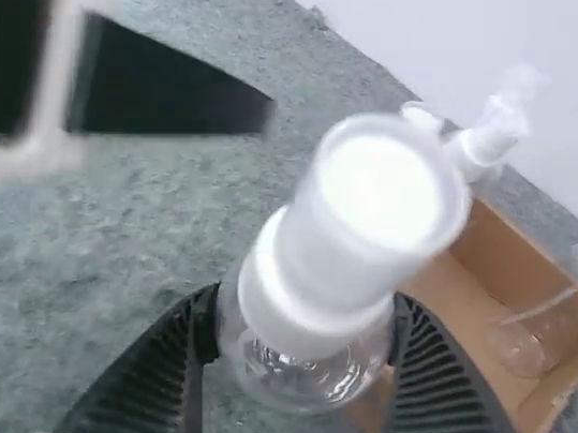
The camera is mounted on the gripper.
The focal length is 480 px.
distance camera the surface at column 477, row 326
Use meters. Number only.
0.332

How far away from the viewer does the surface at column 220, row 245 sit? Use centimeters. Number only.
31.8

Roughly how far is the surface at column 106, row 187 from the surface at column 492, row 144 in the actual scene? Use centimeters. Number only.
23.8

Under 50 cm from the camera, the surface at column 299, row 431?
yes

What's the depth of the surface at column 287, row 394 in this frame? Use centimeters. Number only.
11.6

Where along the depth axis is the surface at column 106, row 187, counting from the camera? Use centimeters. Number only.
32.4

